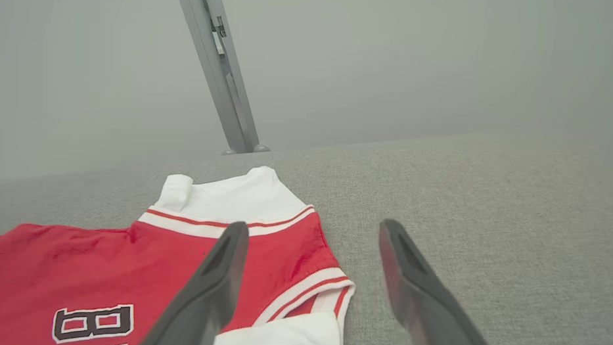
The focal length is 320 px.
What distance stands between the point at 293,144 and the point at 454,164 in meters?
0.45

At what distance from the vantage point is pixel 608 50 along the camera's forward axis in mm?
554

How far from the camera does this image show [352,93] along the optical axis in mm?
664

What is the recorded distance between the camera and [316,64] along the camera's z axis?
25.38 inches

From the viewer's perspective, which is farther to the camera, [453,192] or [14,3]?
[14,3]

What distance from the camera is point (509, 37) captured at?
57.3 cm

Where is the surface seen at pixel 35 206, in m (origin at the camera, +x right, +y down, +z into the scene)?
(-0.329, 0.041, 0.389)

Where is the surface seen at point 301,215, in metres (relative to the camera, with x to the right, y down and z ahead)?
(-0.005, 0.035, 0.268)

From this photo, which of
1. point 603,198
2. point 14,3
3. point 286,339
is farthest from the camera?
point 14,3

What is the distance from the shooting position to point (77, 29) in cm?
65.3

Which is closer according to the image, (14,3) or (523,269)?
(523,269)

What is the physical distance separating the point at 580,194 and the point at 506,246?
0.10 meters

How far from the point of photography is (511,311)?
7.36 inches

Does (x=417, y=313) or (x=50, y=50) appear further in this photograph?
(x=50, y=50)

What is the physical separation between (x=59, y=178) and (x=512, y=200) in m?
0.57

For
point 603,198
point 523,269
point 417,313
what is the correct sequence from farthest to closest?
point 603,198, point 523,269, point 417,313

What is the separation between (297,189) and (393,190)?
9.5 centimetres

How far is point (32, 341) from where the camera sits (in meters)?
0.21

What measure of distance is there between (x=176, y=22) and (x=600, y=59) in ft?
2.49

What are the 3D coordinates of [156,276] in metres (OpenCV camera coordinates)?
(-0.110, 0.076, 0.233)

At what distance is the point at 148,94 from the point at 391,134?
52.2 centimetres

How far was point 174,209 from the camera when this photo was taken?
0.981 feet

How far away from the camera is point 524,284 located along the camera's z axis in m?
0.20
